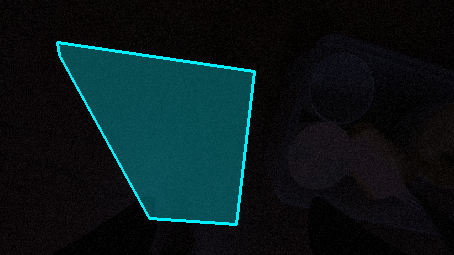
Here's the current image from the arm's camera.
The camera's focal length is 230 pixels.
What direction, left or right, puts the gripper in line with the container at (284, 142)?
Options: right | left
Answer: right
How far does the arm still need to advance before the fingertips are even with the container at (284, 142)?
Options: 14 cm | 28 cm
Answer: 14 cm
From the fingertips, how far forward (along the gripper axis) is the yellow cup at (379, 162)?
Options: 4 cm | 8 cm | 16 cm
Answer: 16 cm
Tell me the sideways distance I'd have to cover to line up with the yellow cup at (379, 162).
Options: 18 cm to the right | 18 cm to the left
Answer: 18 cm to the right
